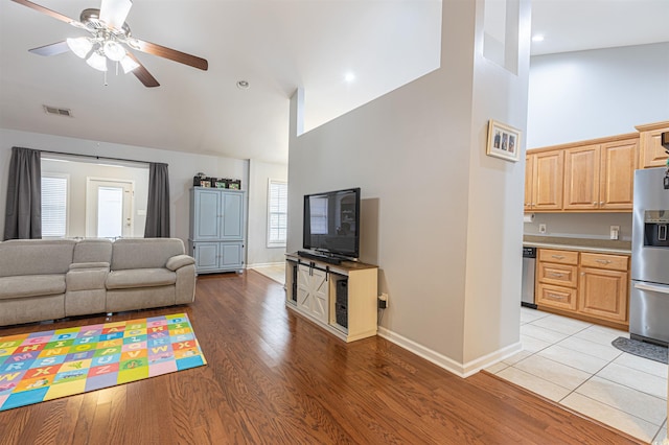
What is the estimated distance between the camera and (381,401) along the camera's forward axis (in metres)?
1.89

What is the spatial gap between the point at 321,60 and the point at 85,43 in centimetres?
245

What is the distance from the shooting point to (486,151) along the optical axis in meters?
2.30

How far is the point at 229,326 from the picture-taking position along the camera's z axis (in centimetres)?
318

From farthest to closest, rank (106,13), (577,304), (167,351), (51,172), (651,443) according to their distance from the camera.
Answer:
(51,172) → (577,304) → (167,351) → (106,13) → (651,443)

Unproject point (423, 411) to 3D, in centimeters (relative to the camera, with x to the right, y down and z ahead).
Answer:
(55, 117, 181)

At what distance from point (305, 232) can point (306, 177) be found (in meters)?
0.85

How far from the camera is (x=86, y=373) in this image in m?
2.16

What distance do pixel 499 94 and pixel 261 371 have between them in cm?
293

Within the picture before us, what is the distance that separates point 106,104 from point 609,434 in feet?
21.2

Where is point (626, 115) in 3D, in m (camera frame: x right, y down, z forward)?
(3.59, -1.32, 3.58)

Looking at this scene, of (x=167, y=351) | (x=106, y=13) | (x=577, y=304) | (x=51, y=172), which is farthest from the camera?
(x=51, y=172)

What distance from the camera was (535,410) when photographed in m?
1.83

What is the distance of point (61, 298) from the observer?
10.6ft

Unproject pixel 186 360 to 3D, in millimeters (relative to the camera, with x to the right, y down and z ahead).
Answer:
(-1215, 1138, 2393)

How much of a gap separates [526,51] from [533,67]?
2.24 m

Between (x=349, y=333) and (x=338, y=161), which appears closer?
(x=349, y=333)

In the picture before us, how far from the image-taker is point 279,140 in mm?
6008

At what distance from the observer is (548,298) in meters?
3.76

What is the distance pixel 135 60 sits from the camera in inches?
98.3

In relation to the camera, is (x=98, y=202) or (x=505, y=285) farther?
(x=98, y=202)

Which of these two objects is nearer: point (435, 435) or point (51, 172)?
point (435, 435)

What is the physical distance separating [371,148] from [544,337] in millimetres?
2627
